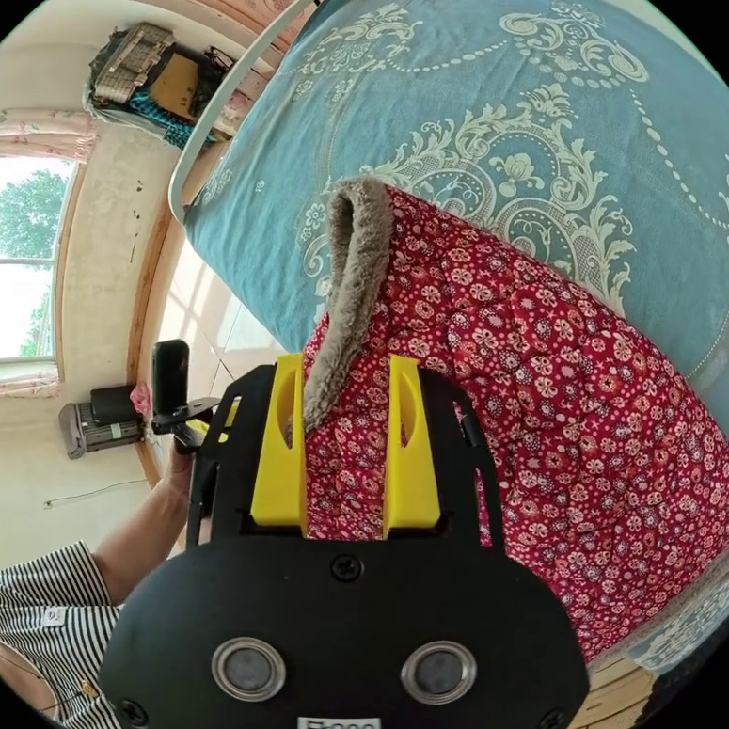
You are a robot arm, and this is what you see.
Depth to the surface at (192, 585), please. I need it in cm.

3.5

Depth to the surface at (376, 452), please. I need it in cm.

20.0

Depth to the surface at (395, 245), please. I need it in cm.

18.9

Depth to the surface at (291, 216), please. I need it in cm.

32.8

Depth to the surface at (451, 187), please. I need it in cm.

22.8

